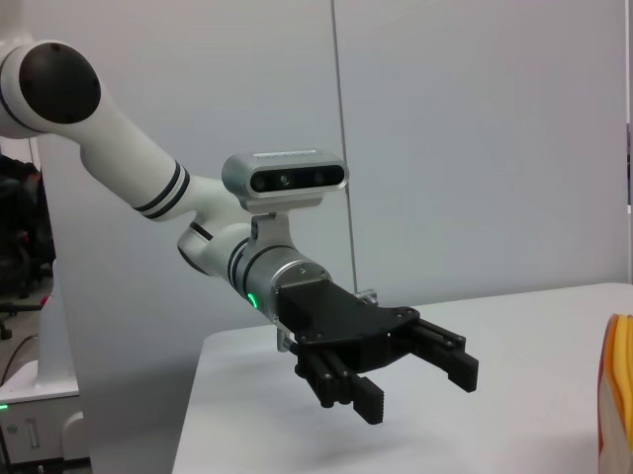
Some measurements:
The estimated depth of the spot at column 560, row 126 from the camera is 83.8 centimeters.
The distance between the lens and the spot at column 432, row 114 is 81.3 centimeters.
The z-distance from the camera to the spot at column 547, row 145 is 84.2 centimeters.
The range from the camera to the spot at column 424, row 223 is 84.0 centimeters.
From where the picture was taken, the spot at column 463, row 324 is about 76.6 centimeters away.
